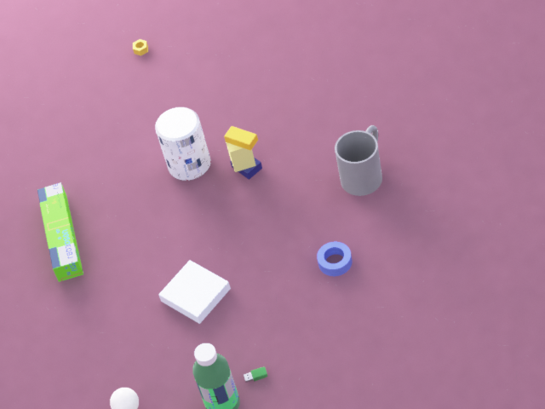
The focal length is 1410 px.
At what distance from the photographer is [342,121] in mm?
2404

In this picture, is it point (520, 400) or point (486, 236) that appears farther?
point (486, 236)

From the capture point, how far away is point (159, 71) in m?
2.545

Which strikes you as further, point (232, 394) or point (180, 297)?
point (180, 297)

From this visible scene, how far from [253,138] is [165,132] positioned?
14.4 centimetres

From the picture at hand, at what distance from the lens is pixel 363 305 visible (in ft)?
7.102

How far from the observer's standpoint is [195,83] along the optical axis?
8.246 ft

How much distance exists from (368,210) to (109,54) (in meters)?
0.624

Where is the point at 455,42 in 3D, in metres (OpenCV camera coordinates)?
(0.322, -0.286, 2.480)

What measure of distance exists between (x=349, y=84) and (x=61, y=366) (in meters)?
0.707

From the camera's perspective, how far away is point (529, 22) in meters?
2.482

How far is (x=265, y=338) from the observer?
215.4cm

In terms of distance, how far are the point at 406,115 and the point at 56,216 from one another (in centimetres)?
61.3

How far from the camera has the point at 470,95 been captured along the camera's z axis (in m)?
2.398

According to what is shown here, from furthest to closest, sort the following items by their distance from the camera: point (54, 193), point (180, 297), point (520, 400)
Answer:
point (54, 193), point (180, 297), point (520, 400)

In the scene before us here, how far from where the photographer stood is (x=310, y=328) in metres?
2.153

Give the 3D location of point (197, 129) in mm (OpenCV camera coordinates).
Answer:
(-122, -123, 2302)

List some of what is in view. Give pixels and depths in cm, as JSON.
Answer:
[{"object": "mug", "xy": [359, 161], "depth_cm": 223.5}, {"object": "box", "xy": [60, 232], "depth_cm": 229.8}]
